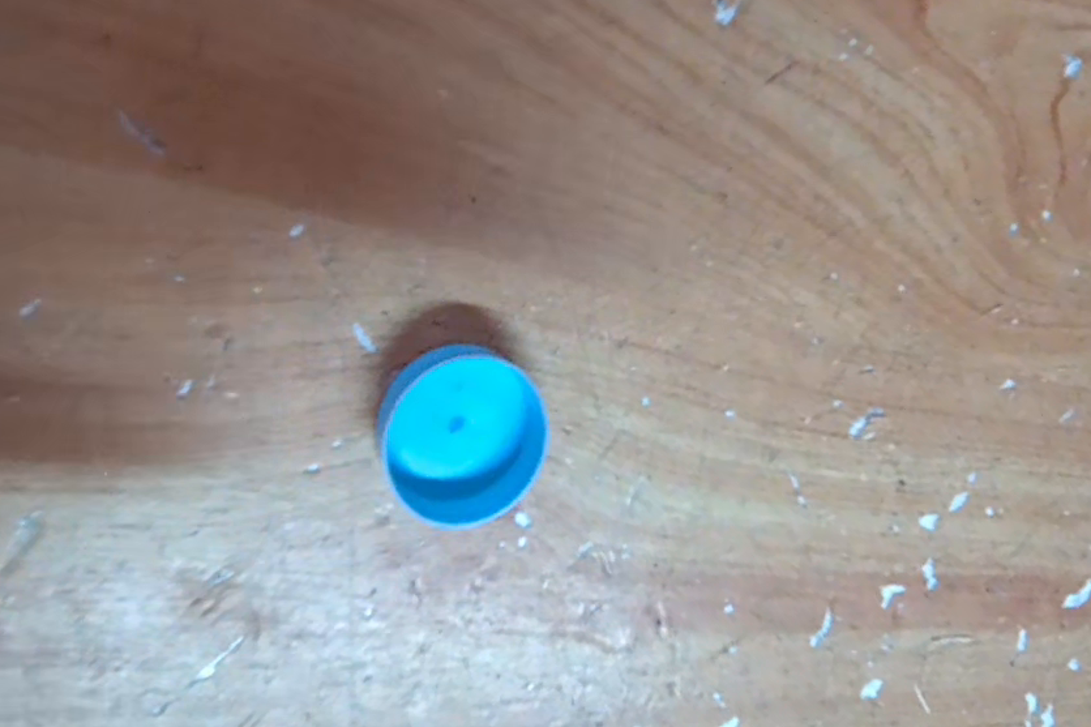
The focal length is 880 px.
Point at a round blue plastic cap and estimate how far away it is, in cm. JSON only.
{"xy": [463, 437], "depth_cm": 13.9}
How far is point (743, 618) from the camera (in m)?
0.177
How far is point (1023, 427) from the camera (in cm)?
19.3
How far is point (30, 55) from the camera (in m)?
0.106
